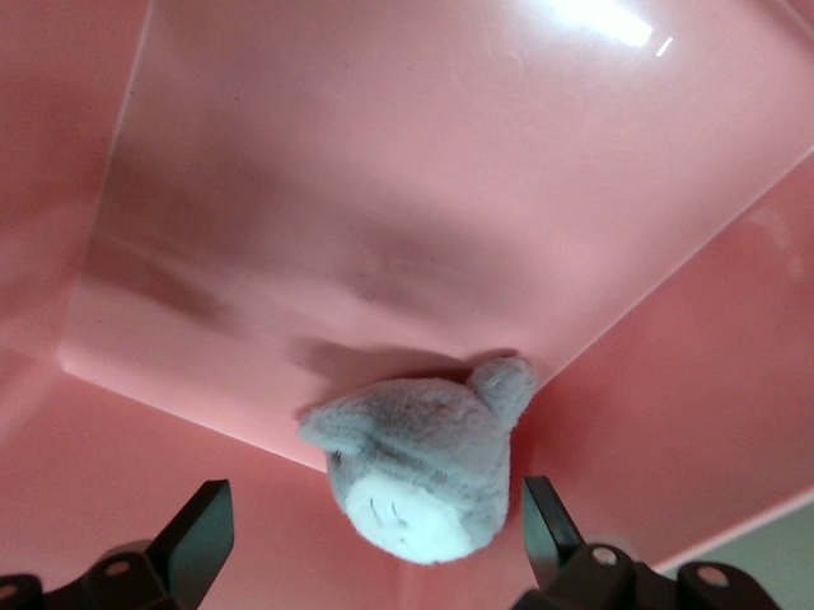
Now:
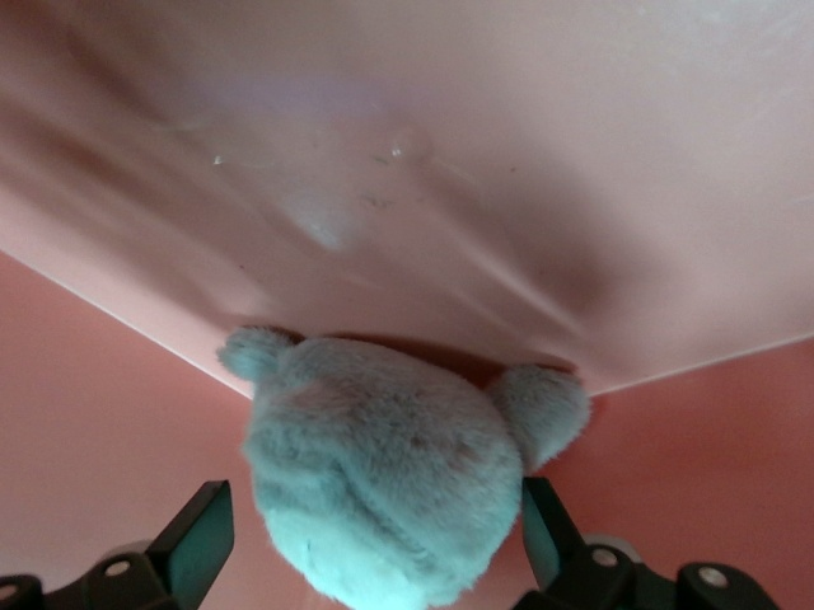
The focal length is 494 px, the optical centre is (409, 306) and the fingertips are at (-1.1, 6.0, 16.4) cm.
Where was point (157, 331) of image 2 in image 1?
[250, 433]
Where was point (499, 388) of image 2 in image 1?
[470, 379]
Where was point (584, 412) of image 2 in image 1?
[527, 375]
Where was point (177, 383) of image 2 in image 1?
[271, 471]
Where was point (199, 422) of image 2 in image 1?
[292, 497]
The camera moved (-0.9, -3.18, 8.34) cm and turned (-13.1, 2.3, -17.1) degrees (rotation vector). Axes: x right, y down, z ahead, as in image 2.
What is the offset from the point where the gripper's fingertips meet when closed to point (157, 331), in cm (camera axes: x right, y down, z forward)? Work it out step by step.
Same point in image 1: (250, 433)
Lens distortion: small
Corrected for the turn = (250, 433) rotated by (13.1, -2.3, 17.1) degrees = (218, 266)
Shift in y = 266 - 331 = -65 px
Pixels from centre = 266 - 306 = -40 px
Depth = (focal length * move down - pixels from centre * move ahead) / shift = (494 * (-3.18) - (-40) * 8.34) / (-65) = (-1570.92 - (-333.6)) / (-65) = -1237.32 / (-65) = 19.0 cm
Right of the camera ≈ -9.8 cm
Down from the camera ≈ 0.9 cm
Offset = (right, down, depth) - fingertips = (-9.8, 0.9, 19.0) - (-1.1, 6.0, 16.4) = (-8.7, -5.1, 2.6) cm
Between the fingers? no
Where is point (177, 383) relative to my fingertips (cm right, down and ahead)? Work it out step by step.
Same point in image 1: (271, 471)
Lens distortion: small
Corrected for the turn = (271, 471) rotated by (13.1, -2.3, 17.1) degrees = (230, 307)
Shift in y = 307 - 383 = -76 px
Pixels from centre = 307 - 306 = 1 px
Depth = (focal length * move down - pixels from centre * move ahead) / shift = (494 * (-3.18) - 1 * 8.34) / (-76) = (-1570.92 - 8.34) / (-76) = -1579.26 / (-76) = 20.8 cm
Right of the camera = (x - centre x) * depth / focal length = (177 - 409) * 20.8 / 494 = -9.8 cm
Down from the camera = (y - centre y) * depth / focal length = (383 - 306) * 20.8 / 494 = 3.2 cm
Offset = (right, down, depth) - fingertips = (-9.8, 3.2, 20.8) - (-1.1, 6.0, 16.4) = (-8.7, -2.8, 4.4) cm
Between the fingers? no
